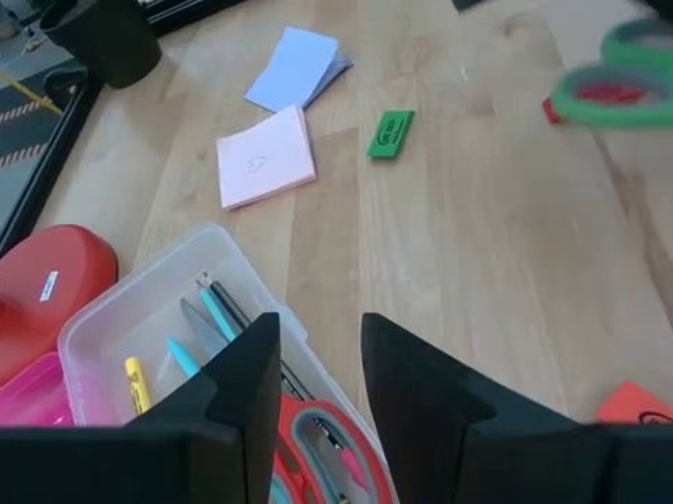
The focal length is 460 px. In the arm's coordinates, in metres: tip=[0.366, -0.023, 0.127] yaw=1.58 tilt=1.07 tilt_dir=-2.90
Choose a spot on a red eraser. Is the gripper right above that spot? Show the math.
Red eraser: at (631, 406)
Where the gripper would land: (417, 466)
Offset right in the picture ≈ 0.088 m
Offset up in the picture ≈ 0.011 m
Picture right, in the arm's axes = (cos(yaw), sin(yaw)) = (cos(1.58), sin(1.58)) = (-0.009, 1.000)
Picture up, in the arm's axes = (-sin(yaw), cos(yaw)) = (-1.000, -0.009)
Move = offset right × picture right + offset up × picture up = 0.088 × (-0.009, 1.000) + 0.011 × (-1.000, -0.009) = (-0.012, 0.088) m
Goal = tip + move = (0.366, -0.023) + (-0.012, 0.088) = (0.354, 0.065) m
Distance to move = √((-0.012)² + 0.088²) = 0.089 m
Lined up (within 0.02 m)? 0.089 ≥ 0.02, so no
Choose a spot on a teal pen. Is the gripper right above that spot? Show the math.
Teal pen: at (182, 356)
Where the gripper would land: (417, 466)
Offset right in the picture ≈ -0.128 m
Offset up in the picture ≈ 0.073 m
Picture right, in the arm's axes = (cos(yaw), sin(yaw)) = (cos(1.58), sin(1.58)) = (-0.009, 1.000)
Picture up, in the arm's axes = (-sin(yaw), cos(yaw)) = (-1.000, -0.009)
Move = offset right × picture right + offset up × picture up = -0.128 × (-0.009, 1.000) + 0.073 × (-1.000, -0.009) = (-0.072, -0.129) m
Goal = tip + move = (0.366, -0.023) + (-0.072, -0.129) = (0.294, -0.152) m
Distance to move = √((-0.072)² + (-0.129)²) = 0.148 m
Lined up (within 0.02 m)? 0.148 ≥ 0.02, so no
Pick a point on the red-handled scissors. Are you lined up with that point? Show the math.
Red-handled scissors: at (303, 476)
Where the gripper would land: (417, 466)
Offset right in the picture ≈ -0.048 m
Offset up in the picture ≈ -0.005 m
Picture right, in the arm's axes = (cos(yaw), sin(yaw)) = (cos(1.58), sin(1.58)) = (-0.009, 1.000)
Picture up, in the arm's axes = (-sin(yaw), cos(yaw)) = (-1.000, -0.009)
Move = offset right × picture right + offset up × picture up = -0.048 × (-0.009, 1.000) + (-0.005) × (-1.000, -0.009) = (0.005, -0.048) m
Goal = tip + move = (0.366, -0.023) + (0.005, -0.048) = (0.371, -0.071) m
Distance to move = √(0.005² + (-0.048)²) = 0.048 m
Lined up (within 0.02 m)? 0.048 ≥ 0.02, so no
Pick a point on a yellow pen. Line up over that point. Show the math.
Yellow pen: at (132, 363)
Where the gripper would land: (417, 466)
Offset right in the picture ≈ -0.165 m
Offset up in the picture ≈ 0.075 m
Picture right, in the arm's axes = (cos(yaw), sin(yaw)) = (cos(1.58), sin(1.58)) = (-0.009, 1.000)
Picture up, in the arm's axes = (-sin(yaw), cos(yaw)) = (-1.000, -0.009)
Move = offset right × picture right + offset up × picture up = -0.165 × (-0.009, 1.000) + 0.075 × (-1.000, -0.009) = (-0.074, -0.166) m
Goal = tip + move = (0.366, -0.023) + (-0.074, -0.166) = (0.292, -0.189) m
Distance to move = √((-0.074)² + (-0.166)²) = 0.182 m
Lined up before the move (within 0.02 m)? 0.182 ≥ 0.02, so no
